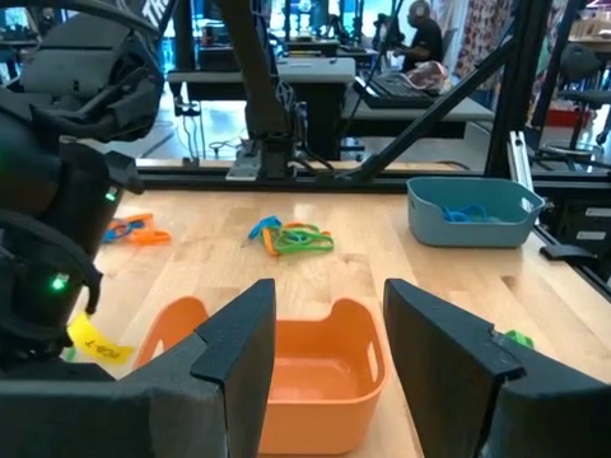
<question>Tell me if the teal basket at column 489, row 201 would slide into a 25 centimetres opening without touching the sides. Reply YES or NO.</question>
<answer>YES.</answer>
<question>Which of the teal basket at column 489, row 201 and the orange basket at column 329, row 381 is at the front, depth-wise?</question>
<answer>The orange basket.</answer>
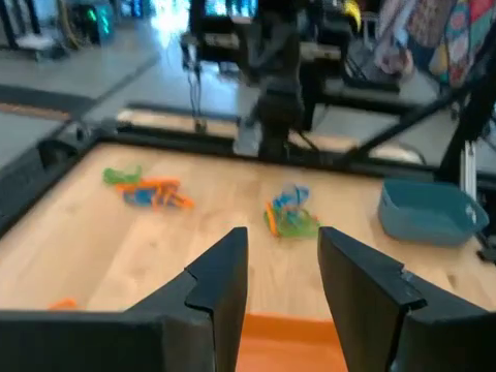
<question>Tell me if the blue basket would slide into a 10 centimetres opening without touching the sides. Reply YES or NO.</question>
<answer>NO.</answer>
